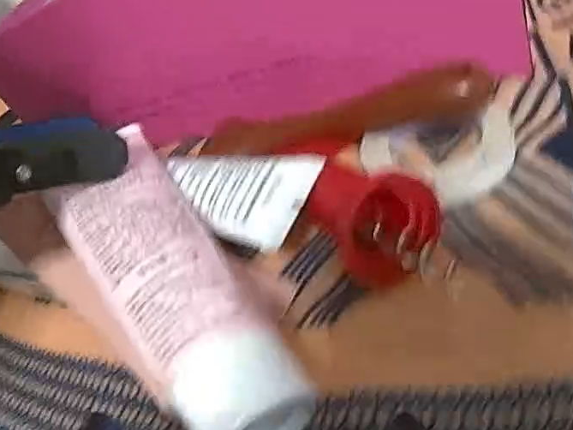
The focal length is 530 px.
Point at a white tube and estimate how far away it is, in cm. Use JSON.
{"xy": [242, 393], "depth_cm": 12.7}
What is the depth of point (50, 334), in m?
0.226
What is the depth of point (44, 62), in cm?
25.3
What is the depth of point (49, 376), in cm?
20.8
